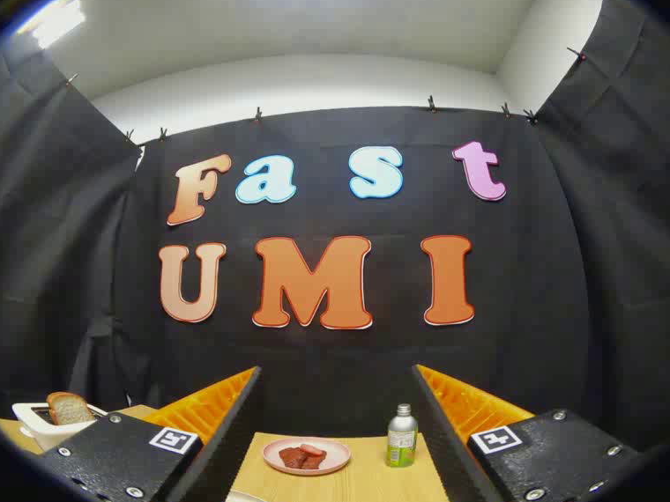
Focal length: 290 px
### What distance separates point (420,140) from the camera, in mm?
roughly 1123 mm

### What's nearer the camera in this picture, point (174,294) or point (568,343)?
point (568,343)

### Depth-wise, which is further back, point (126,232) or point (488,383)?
point (126,232)

